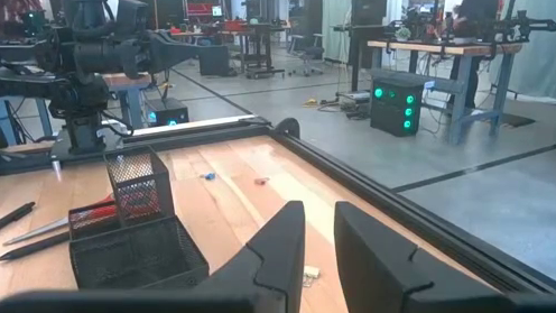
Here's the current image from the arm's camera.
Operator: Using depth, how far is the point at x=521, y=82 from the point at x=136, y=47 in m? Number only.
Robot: 5.44
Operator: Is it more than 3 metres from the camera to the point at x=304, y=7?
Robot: Yes.
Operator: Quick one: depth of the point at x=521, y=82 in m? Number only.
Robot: 4.71
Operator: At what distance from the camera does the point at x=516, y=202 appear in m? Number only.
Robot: 2.29
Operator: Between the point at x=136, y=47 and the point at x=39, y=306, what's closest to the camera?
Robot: point at x=39, y=306
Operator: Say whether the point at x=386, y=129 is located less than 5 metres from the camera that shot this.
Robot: Yes.
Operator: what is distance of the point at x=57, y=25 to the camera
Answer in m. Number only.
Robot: 0.60
